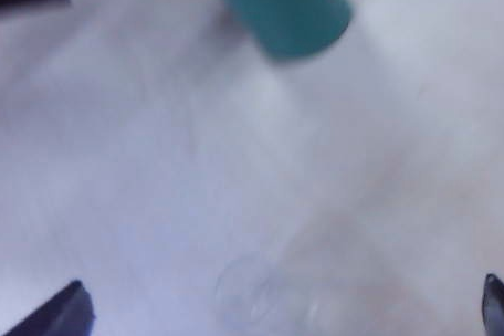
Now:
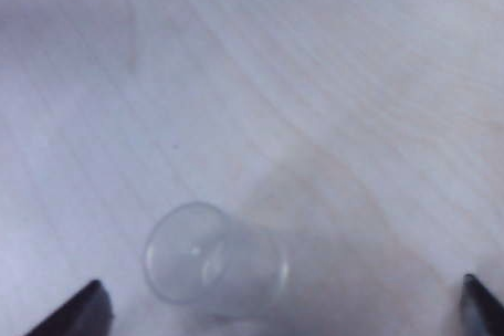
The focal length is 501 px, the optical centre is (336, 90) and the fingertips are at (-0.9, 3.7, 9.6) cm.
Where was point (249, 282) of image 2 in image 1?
[288, 316]
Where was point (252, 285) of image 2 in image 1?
[290, 318]
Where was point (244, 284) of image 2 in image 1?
[285, 317]
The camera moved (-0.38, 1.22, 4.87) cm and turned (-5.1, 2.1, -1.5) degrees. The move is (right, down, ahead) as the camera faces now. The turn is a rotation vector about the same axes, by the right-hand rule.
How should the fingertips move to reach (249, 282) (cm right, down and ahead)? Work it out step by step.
In image 1: (288, 316)
Lens distortion: small, but there's too little parallax to triangulate reliably
Depth by eye ~ 11.1 cm
Right of the camera = (x - centre x) * depth / focal length = (249 - 336) * 11.1 / 501 = -1.9 cm
Down from the camera = (y - centre y) * depth / focal length = (282 - 90) * 11.1 / 501 = 4.3 cm
Offset = (right, down, depth) - fingertips = (-1.9, 4.3, 11.1) - (-0.9, 3.7, 9.6) = (-1.0, 0.6, 1.5) cm
Between the fingers? maybe
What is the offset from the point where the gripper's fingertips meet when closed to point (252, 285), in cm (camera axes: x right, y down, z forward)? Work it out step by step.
In image 1: (290, 318)
Lens distortion: small, but there's too little parallax to triangulate reliably
Depth by eye ~ 11.2 cm
Right of the camera = (x - centre x) * depth / focal length = (252 - 336) * 11.2 / 501 = -1.9 cm
Down from the camera = (y - centre y) * depth / focal length = (285 - 90) * 11.2 / 501 = 4.4 cm
Offset = (right, down, depth) - fingertips = (-1.9, 4.4, 11.2) - (-0.9, 3.7, 9.6) = (-1.0, 0.7, 1.6) cm
Between the fingers? maybe
